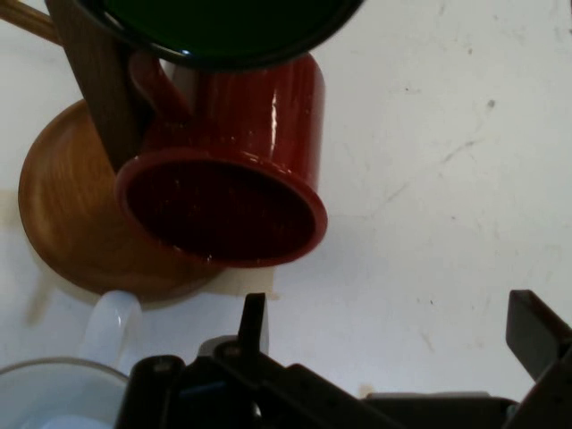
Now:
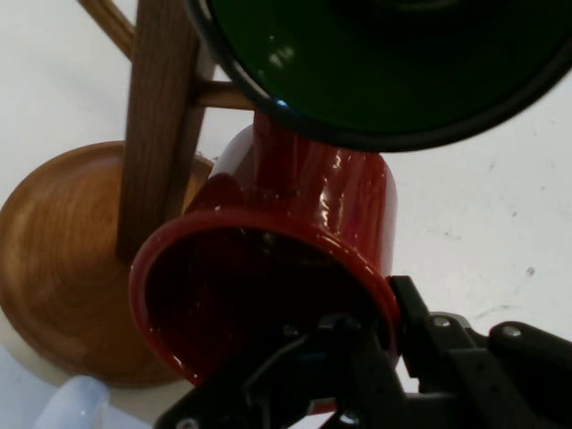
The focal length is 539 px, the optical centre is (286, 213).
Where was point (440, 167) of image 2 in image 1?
[392, 25]
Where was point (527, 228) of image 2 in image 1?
[484, 63]
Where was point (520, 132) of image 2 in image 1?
out of view
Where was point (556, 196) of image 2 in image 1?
[510, 22]
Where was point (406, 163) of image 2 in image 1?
[359, 30]
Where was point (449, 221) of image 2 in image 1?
[408, 77]
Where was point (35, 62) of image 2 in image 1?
out of view
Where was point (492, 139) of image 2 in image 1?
out of view
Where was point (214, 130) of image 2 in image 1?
hidden
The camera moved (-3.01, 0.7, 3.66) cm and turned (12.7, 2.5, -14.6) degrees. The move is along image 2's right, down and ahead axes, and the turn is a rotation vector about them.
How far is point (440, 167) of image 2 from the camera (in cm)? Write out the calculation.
Match in image 1: (392, 25)
Lens distortion: small
Corrected for the turn = (392, 25) rotated by (-12.7, -2.5, 14.6) degrees = (391, 179)
Shift in x = 391 − 440 = -49 px
Pixels from centre = 391 − 286 = 105 px
Depth = (focal length × move right − pixels from centre × move ahead) / shift = (539 × (-3.01) − 105 × 3.66) / (-49) = (-1622.39 − 384.3) / (-49) = -2006.69 / (-49) = 41.0 cm
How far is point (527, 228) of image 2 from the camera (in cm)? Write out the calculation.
Match in image 1: (484, 63)
Lens distortion: small
Corrected for the turn = (484, 63) rotated by (-12.7, -2.5, 14.6) degrees = (468, 235)
Shift in x = 468 − 527 = -59 px
Pixels from centre = 468 − 286 = 182 px
Depth = (focal length × move right − pixels from centre × move ahead) / shift = (539 × (-3.01) − 182 × 3.66) / (-59) = (-1622.39 − 666.12) / (-59) = -2288.51 / (-59) = 38.8 cm
